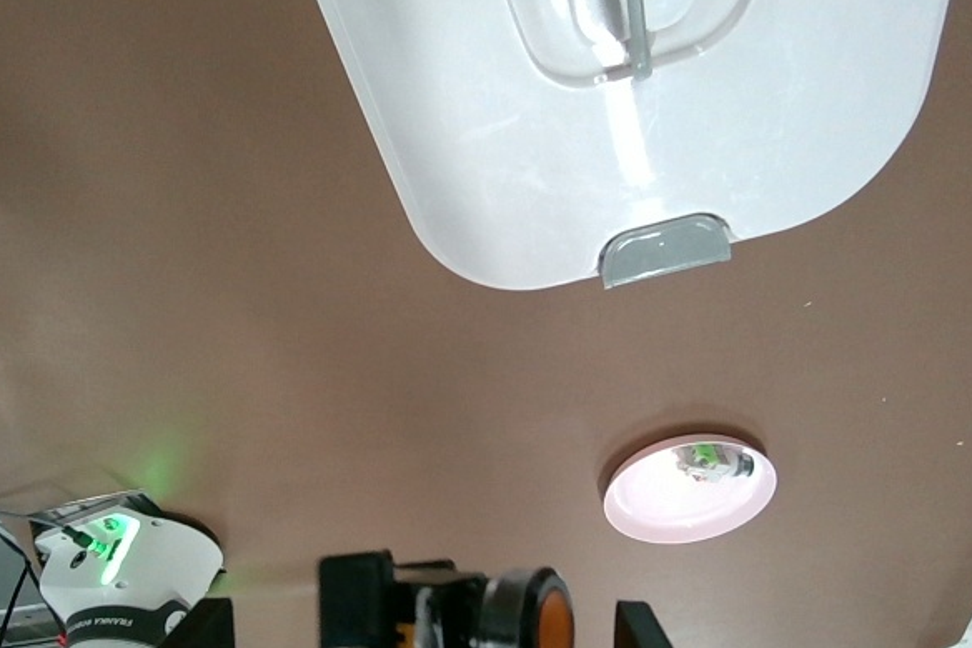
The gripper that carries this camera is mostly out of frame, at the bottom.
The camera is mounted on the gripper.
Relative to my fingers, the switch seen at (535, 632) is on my right.
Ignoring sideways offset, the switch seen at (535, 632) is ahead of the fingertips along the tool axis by 0.124 m.
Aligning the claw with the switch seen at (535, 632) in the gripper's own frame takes 0.042 m right and 0.058 m down.
